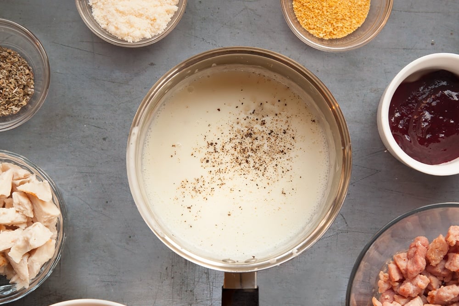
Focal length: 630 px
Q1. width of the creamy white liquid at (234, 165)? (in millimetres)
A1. 143 millimetres

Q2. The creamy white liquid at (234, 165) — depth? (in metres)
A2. 0.482 metres

